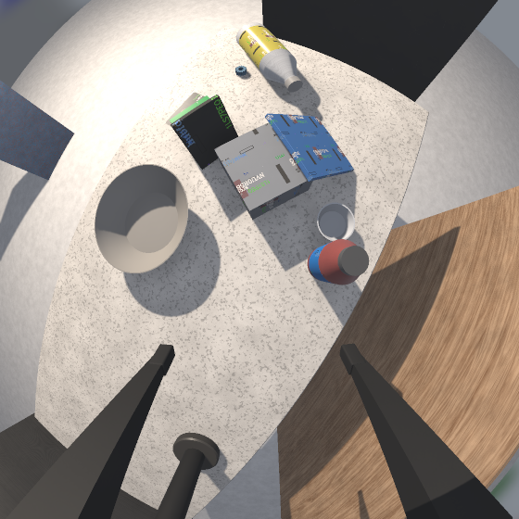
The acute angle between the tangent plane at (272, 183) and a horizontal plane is 0°.
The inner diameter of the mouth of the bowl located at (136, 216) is 7 inches.
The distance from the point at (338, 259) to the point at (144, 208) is 13 inches.
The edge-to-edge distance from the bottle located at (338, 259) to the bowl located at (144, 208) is 7 inches.
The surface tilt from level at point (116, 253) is 56°.
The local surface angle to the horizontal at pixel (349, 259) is 0°.
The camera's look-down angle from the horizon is 87°.
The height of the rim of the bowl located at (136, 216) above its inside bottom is 2 inches.
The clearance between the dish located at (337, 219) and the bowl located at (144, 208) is 7 inches.
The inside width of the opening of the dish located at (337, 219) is 2 inches.
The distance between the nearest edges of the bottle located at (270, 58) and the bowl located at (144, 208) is 10 inches.
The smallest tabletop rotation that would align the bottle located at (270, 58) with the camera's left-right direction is 65°.
